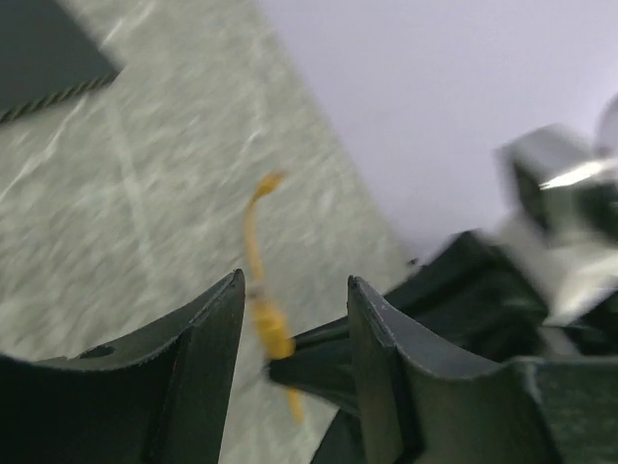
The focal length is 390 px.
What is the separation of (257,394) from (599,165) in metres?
0.317

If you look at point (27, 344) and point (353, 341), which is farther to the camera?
point (27, 344)

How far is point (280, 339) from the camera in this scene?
0.183 m

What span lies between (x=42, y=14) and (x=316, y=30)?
0.439 m

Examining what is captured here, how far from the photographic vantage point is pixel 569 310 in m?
0.165

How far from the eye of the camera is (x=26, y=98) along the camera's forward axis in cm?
27.7

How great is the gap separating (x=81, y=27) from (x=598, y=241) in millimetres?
406

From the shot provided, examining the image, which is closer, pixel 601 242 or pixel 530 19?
pixel 601 242

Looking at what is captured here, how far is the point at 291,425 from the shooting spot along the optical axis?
0.372m

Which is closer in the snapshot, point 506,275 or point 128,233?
point 506,275

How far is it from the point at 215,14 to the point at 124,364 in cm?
60.0

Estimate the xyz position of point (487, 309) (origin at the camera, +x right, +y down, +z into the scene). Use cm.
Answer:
(7.5, 3.3, 16.2)

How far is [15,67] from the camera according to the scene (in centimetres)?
28.0

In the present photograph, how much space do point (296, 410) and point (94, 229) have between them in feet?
0.826

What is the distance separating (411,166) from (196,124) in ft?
1.245

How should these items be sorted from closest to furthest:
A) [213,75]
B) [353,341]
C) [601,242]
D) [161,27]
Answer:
[353,341]
[601,242]
[161,27]
[213,75]

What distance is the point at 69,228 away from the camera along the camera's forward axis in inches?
11.40

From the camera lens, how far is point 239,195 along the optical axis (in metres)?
0.442

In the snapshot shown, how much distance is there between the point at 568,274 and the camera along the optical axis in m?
0.162

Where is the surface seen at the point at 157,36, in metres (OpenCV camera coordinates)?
(-0.173, -0.224, 0.443)

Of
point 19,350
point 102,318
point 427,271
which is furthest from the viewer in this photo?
point 102,318

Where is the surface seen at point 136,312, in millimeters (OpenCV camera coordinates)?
(-136, 63, 302)

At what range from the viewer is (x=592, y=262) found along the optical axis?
159 mm
